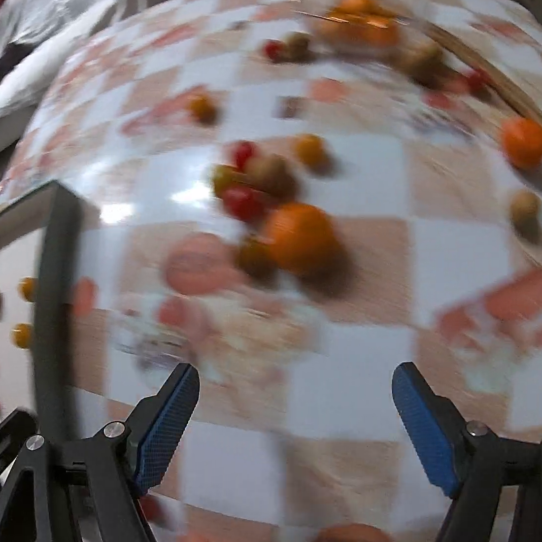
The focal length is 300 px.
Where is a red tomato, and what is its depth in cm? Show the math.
Position in the image: (243, 202)
Edges: (236, 217), (250, 188)
Size in the image = sqrt((250 - 236)^2 + (217 - 188)^2) = 32 px
Physical size: about 1.9 cm
Distance = focal length * physical size / size in the image = 300 * 1.9 / 32 = 17.8 cm
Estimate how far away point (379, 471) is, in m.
0.144
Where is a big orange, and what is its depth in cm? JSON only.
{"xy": [525, 140], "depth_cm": 14.0}
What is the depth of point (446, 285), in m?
0.159
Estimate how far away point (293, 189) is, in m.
0.186
